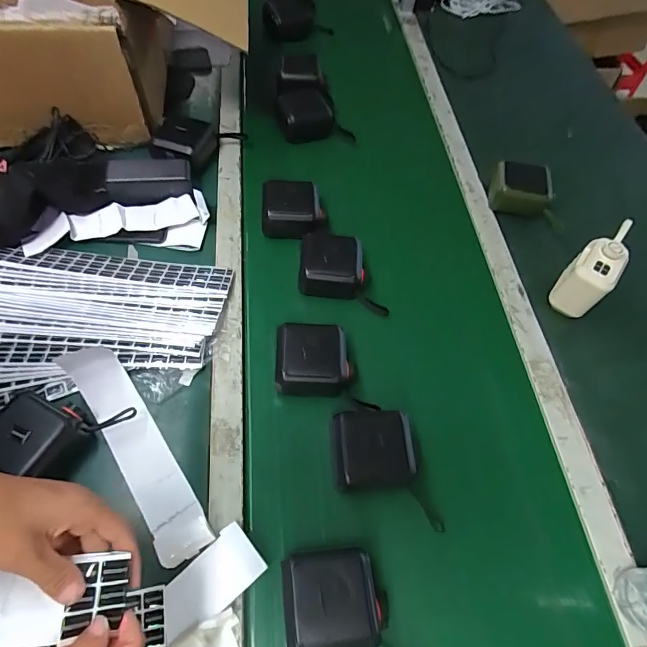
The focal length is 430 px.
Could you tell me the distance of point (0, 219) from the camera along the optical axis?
23.77 inches

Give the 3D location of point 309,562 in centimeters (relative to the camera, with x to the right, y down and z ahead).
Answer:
(-1.5, 24.6, 43.9)

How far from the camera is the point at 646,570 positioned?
0.477 meters

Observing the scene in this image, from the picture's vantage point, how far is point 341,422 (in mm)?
500

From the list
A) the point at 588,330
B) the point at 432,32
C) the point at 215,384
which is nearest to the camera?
the point at 215,384

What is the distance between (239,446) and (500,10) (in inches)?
48.82

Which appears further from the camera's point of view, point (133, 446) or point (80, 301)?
point (80, 301)

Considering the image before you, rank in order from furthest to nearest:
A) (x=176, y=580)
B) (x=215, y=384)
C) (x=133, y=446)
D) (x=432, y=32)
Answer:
(x=432, y=32)
(x=215, y=384)
(x=133, y=446)
(x=176, y=580)

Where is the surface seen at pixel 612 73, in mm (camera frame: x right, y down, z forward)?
(1222, -1057, 1898)

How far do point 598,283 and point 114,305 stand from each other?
25.89 inches

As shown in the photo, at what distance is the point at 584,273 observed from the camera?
0.605m

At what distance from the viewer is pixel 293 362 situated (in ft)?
1.793

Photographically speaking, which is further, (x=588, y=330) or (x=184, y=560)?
(x=588, y=330)

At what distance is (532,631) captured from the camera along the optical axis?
518 mm

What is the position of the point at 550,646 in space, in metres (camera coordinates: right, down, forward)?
(0.265, 0.378, 0.508)

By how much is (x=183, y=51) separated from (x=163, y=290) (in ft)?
1.936

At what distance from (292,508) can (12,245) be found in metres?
0.558

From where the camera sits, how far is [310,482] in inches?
22.18

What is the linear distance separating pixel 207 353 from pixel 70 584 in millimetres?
312

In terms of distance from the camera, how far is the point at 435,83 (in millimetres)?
912

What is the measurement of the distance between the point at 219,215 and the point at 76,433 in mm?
398

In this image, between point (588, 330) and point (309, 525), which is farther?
point (588, 330)

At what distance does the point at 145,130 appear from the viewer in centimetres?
71.6
